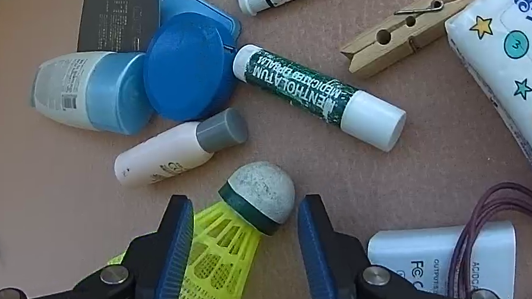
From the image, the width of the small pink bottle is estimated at 1.9 cm.
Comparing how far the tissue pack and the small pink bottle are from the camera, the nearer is the tissue pack.
